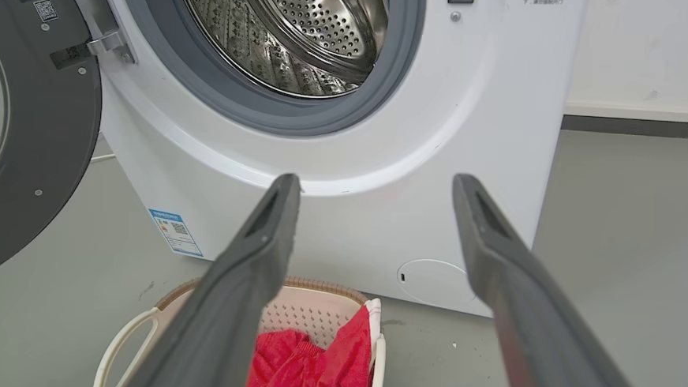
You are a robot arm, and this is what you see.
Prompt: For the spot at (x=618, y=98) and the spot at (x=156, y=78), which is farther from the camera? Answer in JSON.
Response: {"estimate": "spot at (x=618, y=98)"}

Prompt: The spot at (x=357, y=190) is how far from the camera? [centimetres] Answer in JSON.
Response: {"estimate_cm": 48.9}

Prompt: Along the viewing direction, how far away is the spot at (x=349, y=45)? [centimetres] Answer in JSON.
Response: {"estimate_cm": 77.8}

